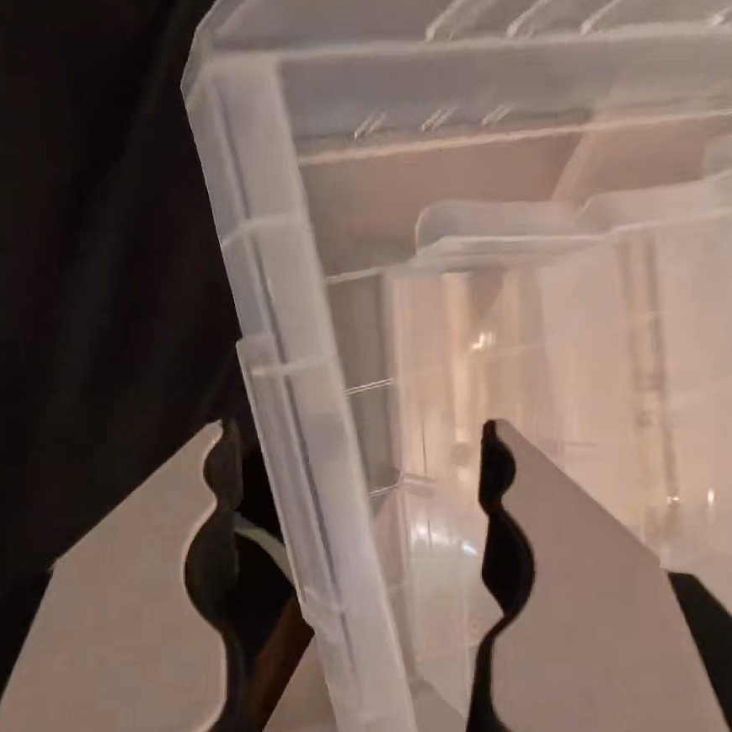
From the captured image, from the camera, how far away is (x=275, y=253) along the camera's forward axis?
0.16 metres

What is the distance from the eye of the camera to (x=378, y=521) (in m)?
0.22

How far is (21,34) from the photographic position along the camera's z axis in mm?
180

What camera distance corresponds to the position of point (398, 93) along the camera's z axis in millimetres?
198

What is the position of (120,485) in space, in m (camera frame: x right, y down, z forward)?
(-0.070, 0.037, 0.191)

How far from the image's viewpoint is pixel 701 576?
10.34 inches

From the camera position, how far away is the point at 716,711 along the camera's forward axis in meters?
0.07

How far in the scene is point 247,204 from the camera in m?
0.16

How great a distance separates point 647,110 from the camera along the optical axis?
10.54 inches

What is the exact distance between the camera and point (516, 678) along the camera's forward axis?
7.1cm
